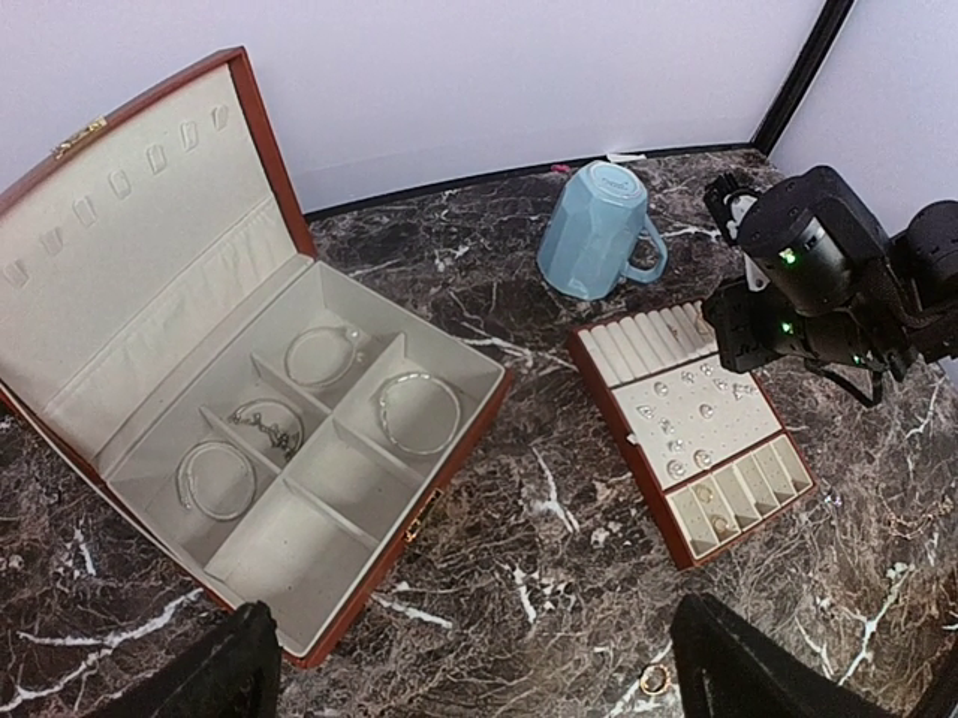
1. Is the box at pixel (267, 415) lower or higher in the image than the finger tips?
higher
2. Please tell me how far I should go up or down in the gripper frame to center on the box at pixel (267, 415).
9.7 cm down
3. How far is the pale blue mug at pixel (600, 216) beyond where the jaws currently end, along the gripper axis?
34.5 cm
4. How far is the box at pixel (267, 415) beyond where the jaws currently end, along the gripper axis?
25.1 cm
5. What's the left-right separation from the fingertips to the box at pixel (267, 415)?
15.2 cm left
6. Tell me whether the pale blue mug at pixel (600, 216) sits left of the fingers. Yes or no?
no
